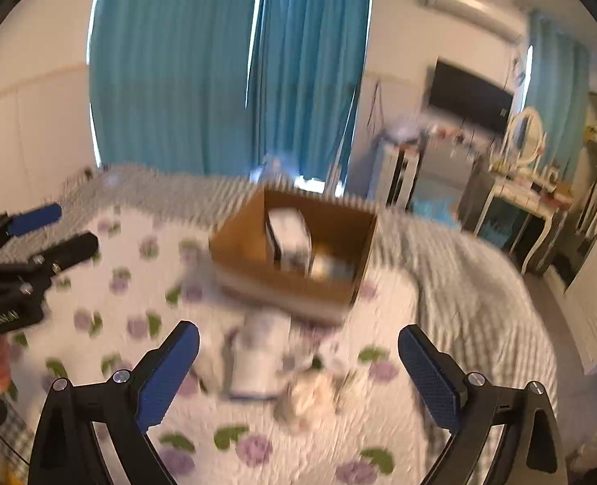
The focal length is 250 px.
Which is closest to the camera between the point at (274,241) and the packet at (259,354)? The packet at (259,354)
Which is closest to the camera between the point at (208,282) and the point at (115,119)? The point at (208,282)
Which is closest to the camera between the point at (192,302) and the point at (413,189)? The point at (192,302)
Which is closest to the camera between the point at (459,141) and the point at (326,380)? The point at (326,380)
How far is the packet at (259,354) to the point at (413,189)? Around 170.0 centimeters
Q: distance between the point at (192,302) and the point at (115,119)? Around 104.9 centimeters
